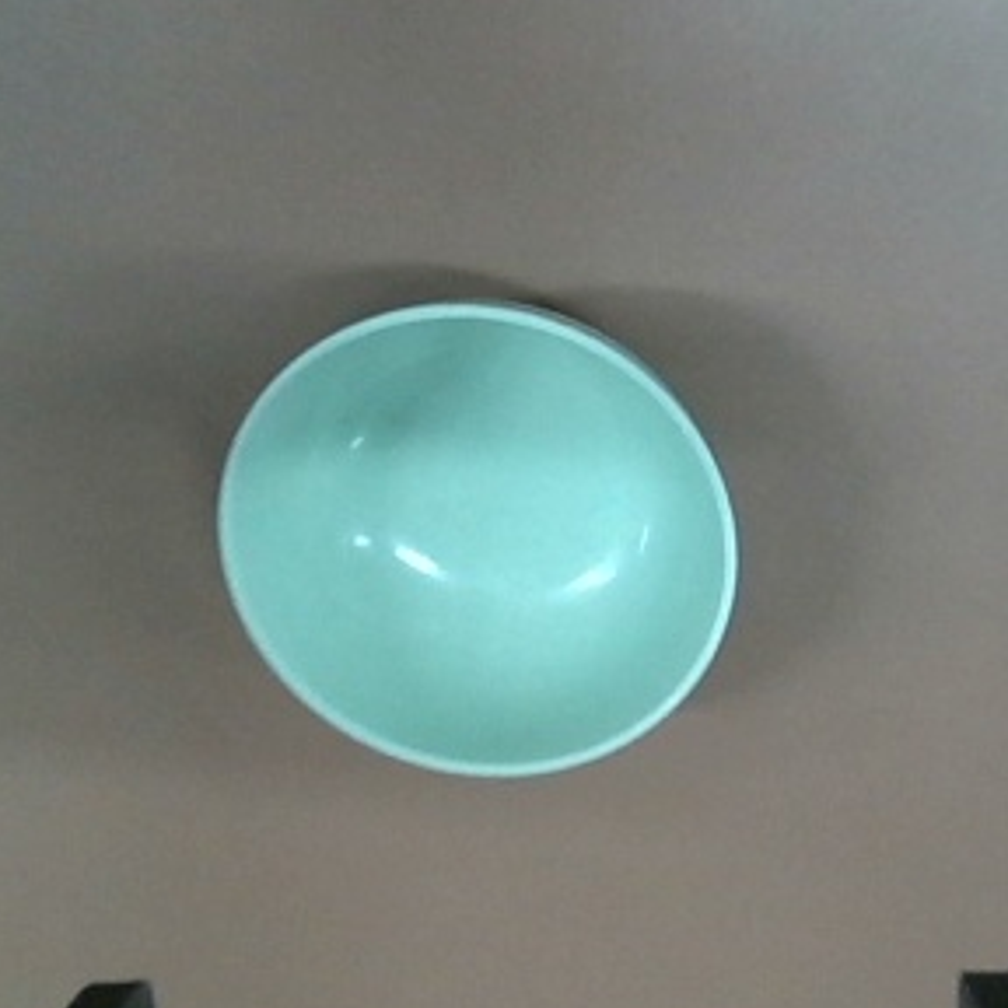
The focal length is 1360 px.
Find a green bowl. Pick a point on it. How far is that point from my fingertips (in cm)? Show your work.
Where the fingertips would meet: at (563, 992), depth: about 16.4 cm
Green bowl: at (477, 526), depth: about 40.5 cm
Ahead = object depth - fingertip depth = 40.5 - 16.4 = 24.1 cm
Right of the fingertips: about -4.1 cm
Down from the fingertips: about -5.1 cm
Distance = sqrt(ahead^2 + right^2 + down^2) = sqrt(24.1^2 + (-4.1)^2 + (-5.1)^2) = 25.0 cm
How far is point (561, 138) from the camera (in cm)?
36.4
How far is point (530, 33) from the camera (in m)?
0.353
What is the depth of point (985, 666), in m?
0.419
